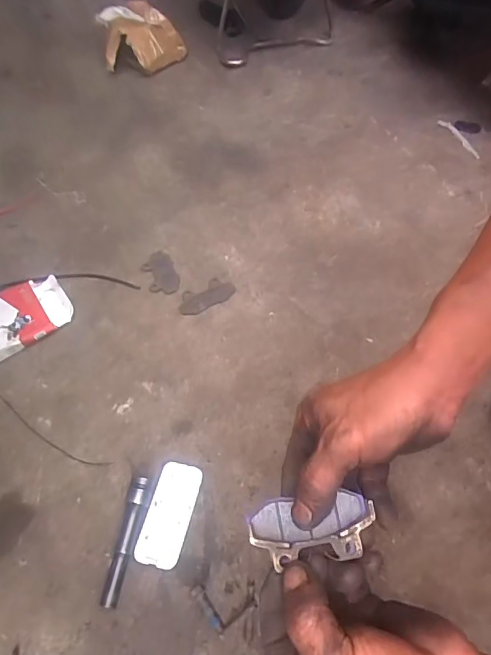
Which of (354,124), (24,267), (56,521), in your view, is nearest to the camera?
(56,521)

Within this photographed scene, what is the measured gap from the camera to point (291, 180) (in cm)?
69.5

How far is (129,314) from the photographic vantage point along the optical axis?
584 millimetres

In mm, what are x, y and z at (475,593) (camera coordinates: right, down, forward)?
(198, 228, 388)

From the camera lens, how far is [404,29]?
0.776 m

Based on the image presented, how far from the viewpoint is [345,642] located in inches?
8.89

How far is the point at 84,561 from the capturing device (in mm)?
433

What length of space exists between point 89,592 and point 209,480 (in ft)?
0.463

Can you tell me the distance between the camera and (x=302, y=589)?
0.820 ft

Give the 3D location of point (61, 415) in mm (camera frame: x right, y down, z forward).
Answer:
(-207, 99, 519)

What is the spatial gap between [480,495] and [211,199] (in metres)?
0.526

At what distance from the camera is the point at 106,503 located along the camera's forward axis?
1.500 ft

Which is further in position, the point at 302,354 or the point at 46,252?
the point at 46,252

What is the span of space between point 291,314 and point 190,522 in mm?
262

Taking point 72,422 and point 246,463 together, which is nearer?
point 246,463

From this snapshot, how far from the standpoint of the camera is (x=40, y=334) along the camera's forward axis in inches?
22.11

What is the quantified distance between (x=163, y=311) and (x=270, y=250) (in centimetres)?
17.1

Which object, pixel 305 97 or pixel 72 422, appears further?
pixel 305 97

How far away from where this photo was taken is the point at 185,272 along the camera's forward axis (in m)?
0.616

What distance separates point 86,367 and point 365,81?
0.709 meters

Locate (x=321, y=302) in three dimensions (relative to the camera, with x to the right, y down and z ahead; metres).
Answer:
(0.098, -0.033, 0.575)

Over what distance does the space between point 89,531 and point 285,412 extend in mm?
225

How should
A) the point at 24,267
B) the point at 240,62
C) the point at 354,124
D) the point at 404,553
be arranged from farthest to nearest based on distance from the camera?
1. the point at 240,62
2. the point at 354,124
3. the point at 24,267
4. the point at 404,553
